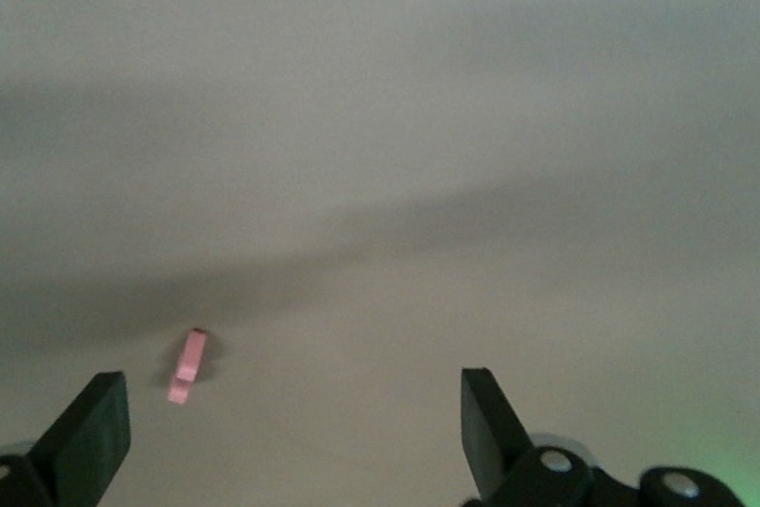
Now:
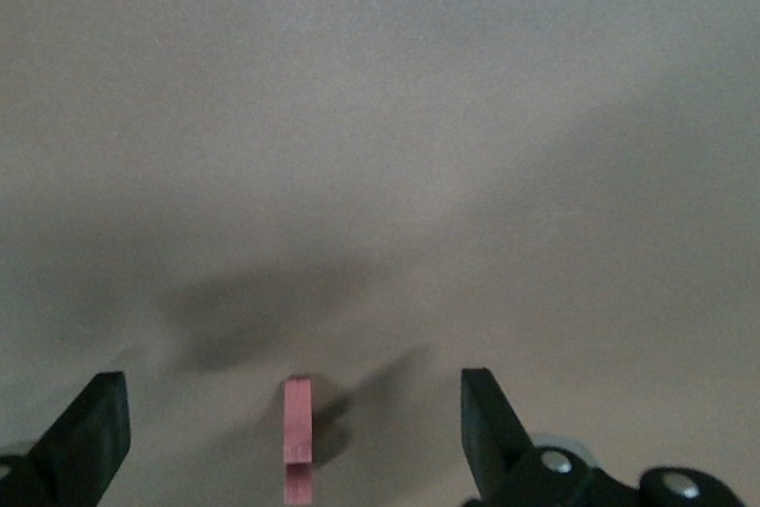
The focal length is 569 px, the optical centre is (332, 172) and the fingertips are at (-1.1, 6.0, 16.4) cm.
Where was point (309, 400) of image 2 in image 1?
[203, 343]
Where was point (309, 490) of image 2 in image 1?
[186, 393]
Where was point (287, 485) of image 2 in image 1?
[172, 390]
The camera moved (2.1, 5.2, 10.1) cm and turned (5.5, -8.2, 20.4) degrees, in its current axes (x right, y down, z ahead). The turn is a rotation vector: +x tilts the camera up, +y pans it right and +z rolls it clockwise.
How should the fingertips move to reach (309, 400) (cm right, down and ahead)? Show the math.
In image 1: (203, 343)
Lens distortion: small
Without the rotation = (203, 343) rotated by (-5.5, 8.2, -20.4) degrees = (360, 422)
Parallax in x = 360 − 309 = 51 px
Pixels from centre = 360 − 332 = 28 px
Depth = (focal length × move right − pixels from centre × move ahead) ÷ parallax = (569 × 2.1 − 28 × 10.1) ÷ 51 = (1194.9 − 282.8) ÷ 51 = 912.1 ÷ 51 = 17.9 cm
Right of the camera = (x − centre x) × depth ÷ focal length = (309 − 332) × 17.9 ÷ 569 = -0.7 cm
Down from the camera = (y − centre y) × depth ÷ focal length = (400 − 172) × 17.9 ÷ 569 = 7.2 cm
From the fingertips = (right, down, depth) − fingertips = (-0.7, 7.2, 17.9) − (-1.1, 6.0, 16.4) = (0.4, 1.2, 1.5) cm
Would the fingertips close on that exact spot? maybe
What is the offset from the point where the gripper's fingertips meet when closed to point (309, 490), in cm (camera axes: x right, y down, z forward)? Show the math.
In image 1: (186, 393)
Lens distortion: small
Without the rotation = (186, 393) rotated by (-5.5, 8.2, -20.4) degrees = (362, 478)
Parallax in x = 362 − 309 = 53 px
Pixels from centre = 362 − 332 = 30 px
Depth = (focal length × move right − pixels from centre × move ahead) ÷ parallax = (569 × 2.1 − 30 × 10.1) ÷ 53 = (1194.9 − 303) ÷ 53 = 891.9 ÷ 53 = 16.8 cm
Right of the camera = (x − centre x) × depth ÷ focal length = (309 − 332) × 16.8 ÷ 569 = -0.7 cm
Down from the camera = (y − centre y) × depth ÷ focal length = (490 − 172) × 16.8 ÷ 569 = 9.4 cm
From the fingertips = (right, down, depth) − fingertips = (-0.7, 9.4, 16.8) − (-1.1, 6.0, 16.4) = (0.4, 3.4, 0.4) cm
Would the fingertips close on that exact spot? no
